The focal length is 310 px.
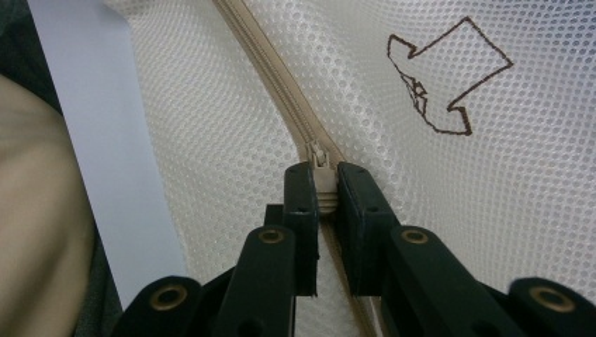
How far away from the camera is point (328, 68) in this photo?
0.337 feet

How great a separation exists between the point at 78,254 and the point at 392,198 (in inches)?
8.18

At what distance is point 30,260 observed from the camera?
178mm

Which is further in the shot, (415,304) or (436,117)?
(436,117)

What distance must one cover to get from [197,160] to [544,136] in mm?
161

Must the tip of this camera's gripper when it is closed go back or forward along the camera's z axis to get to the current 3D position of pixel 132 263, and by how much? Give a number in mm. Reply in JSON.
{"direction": "forward", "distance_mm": 22}

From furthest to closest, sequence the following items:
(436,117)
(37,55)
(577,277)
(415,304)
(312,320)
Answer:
(37,55) > (436,117) > (577,277) > (312,320) > (415,304)

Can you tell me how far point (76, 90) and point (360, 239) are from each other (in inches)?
6.69

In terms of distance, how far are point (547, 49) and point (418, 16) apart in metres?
0.066

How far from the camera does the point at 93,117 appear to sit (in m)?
0.157

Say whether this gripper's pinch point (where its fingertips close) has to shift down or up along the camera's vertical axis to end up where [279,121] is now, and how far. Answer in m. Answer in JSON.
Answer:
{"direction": "up", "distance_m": 0.023}

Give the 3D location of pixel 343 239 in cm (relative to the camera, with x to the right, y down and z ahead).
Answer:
(1.3, 2.0, 8.6)

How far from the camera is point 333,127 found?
9.8 cm

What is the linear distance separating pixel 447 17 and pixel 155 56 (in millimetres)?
156

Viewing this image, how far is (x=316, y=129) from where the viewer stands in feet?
0.324

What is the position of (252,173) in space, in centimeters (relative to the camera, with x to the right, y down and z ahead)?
(-1.6, 0.2, 10.5)

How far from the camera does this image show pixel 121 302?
13.2 cm

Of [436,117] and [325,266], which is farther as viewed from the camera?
[436,117]

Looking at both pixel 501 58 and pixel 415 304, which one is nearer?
pixel 415 304

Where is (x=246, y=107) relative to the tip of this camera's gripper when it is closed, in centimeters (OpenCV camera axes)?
(-2.8, -2.9, 0.2)

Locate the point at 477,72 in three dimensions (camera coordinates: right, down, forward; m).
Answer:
(0.093, -0.049, 0.156)

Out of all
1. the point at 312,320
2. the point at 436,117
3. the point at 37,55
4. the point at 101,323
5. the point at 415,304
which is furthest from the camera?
the point at 37,55

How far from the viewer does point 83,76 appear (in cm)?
16.4

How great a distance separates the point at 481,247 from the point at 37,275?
9.43 inches

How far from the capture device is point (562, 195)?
0.141 meters

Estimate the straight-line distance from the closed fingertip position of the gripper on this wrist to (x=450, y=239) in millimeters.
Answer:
63

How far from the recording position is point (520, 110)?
5.92 inches
